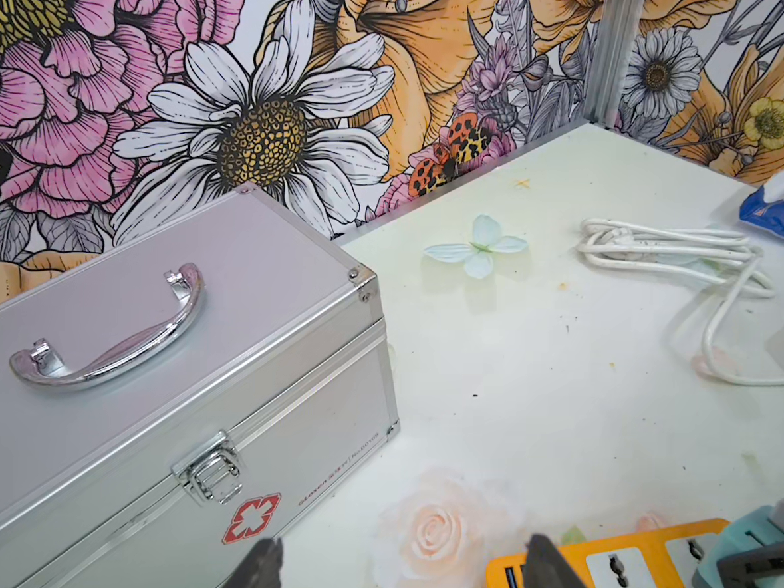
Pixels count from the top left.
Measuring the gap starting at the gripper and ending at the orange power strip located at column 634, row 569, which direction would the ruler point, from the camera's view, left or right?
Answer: Right.
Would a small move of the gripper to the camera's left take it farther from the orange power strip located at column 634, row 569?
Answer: Yes.
